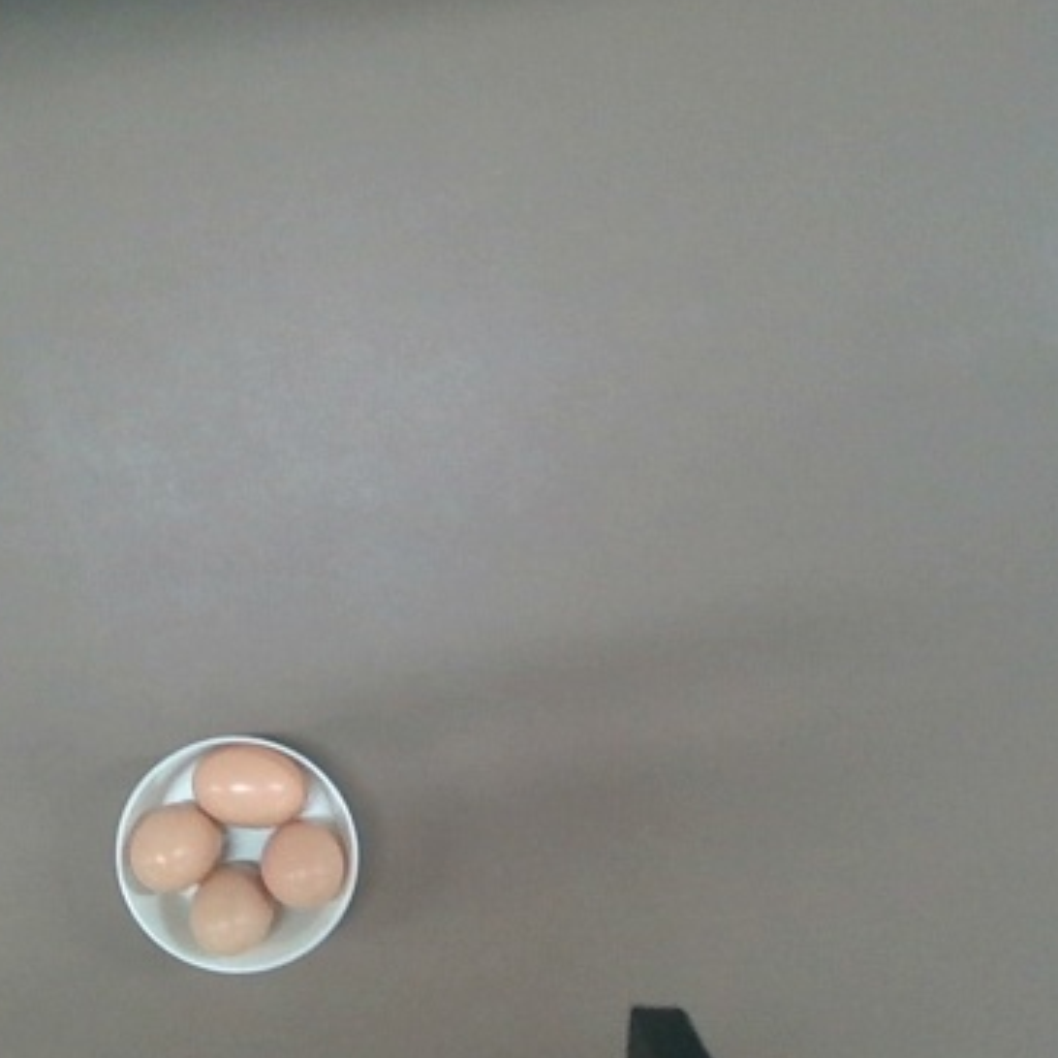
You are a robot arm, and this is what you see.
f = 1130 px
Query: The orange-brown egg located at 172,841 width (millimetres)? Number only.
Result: 45
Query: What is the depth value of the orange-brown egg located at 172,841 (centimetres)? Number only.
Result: 55.2
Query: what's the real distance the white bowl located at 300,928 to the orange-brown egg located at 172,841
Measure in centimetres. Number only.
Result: 7.8
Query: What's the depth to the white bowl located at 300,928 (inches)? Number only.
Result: 22.2
